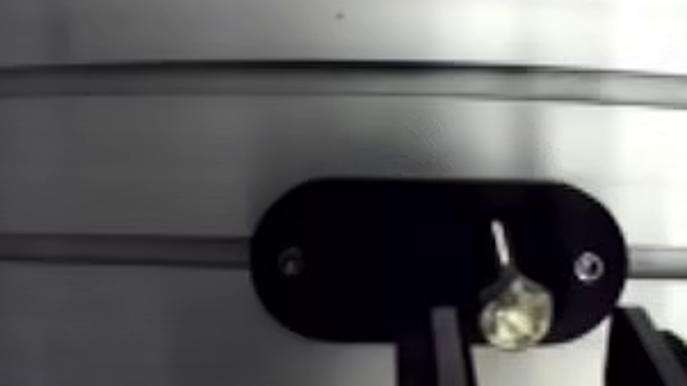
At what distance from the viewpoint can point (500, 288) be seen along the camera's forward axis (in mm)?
201

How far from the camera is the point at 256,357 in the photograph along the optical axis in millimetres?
253

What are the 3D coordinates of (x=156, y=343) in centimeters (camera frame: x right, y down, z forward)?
(-5.6, 4.4, 25.5)

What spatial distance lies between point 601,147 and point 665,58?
3.2 cm

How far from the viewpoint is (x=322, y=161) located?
0.805 ft

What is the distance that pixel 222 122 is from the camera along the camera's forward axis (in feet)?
0.807

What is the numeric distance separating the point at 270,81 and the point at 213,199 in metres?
0.037

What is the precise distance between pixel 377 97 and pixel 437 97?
0.016 m

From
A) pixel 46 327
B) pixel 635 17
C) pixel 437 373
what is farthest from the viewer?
pixel 46 327

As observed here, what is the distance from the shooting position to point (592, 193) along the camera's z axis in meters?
0.240

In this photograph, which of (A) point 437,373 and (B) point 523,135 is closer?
(A) point 437,373

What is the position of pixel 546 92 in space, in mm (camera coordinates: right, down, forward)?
(58, -29, 245)

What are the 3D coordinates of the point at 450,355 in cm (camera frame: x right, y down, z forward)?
(1.9, 2.9, 15.5)

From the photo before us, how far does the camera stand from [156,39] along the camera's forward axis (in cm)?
24.4

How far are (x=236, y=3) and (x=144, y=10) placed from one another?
0.027 m

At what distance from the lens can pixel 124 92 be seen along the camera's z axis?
25.1cm

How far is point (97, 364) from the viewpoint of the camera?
25.7 centimetres

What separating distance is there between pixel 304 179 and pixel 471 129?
0.048m

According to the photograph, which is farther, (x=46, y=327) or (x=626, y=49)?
(x=46, y=327)

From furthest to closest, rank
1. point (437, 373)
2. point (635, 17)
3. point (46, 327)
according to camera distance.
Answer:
1. point (46, 327)
2. point (635, 17)
3. point (437, 373)

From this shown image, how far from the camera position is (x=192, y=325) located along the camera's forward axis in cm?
25.4

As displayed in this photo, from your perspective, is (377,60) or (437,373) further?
(377,60)
